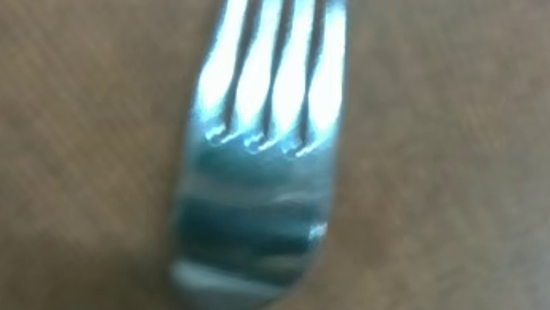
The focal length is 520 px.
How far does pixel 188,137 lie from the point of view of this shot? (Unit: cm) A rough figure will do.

It's roughly 10 centimetres from the lens.

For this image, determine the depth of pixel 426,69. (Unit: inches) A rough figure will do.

Looks like 4 inches.

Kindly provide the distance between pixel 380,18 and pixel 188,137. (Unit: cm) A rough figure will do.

Roughly 4 centimetres.

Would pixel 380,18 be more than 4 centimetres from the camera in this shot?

yep

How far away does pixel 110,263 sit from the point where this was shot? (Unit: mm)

Maybe 110 millimetres.

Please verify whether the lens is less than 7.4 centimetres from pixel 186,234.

nope

